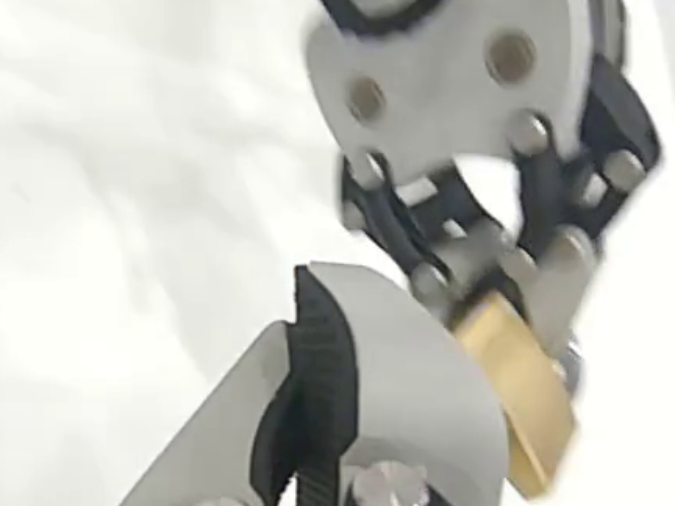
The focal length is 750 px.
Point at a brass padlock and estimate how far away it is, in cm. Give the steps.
Location: (530, 389)
Edges: (486, 298), (555, 476)
Size in pixels = sqrt((555 - 486)^2 + (476 - 298)^2) = 191 px
Actual size: about 4.8 cm
Depth = focal length * actual size / size in pixels = 750 * 4.8 / 191 = 18.8 cm
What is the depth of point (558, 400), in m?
0.191
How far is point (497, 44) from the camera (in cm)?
16.9
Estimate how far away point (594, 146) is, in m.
0.174
